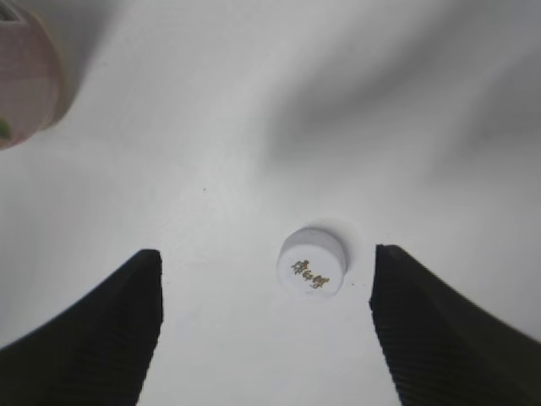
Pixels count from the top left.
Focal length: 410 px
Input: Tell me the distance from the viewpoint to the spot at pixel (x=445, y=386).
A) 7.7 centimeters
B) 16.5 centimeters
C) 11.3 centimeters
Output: A
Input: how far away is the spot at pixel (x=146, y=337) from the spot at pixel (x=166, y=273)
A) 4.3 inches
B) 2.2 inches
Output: A
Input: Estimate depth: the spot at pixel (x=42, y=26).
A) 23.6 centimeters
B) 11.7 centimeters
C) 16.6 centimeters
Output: C
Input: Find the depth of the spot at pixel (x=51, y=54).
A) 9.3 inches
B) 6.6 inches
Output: B
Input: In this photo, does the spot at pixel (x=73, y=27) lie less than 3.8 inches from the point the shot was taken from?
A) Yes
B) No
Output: B
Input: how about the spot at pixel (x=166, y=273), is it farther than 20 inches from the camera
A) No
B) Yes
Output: A
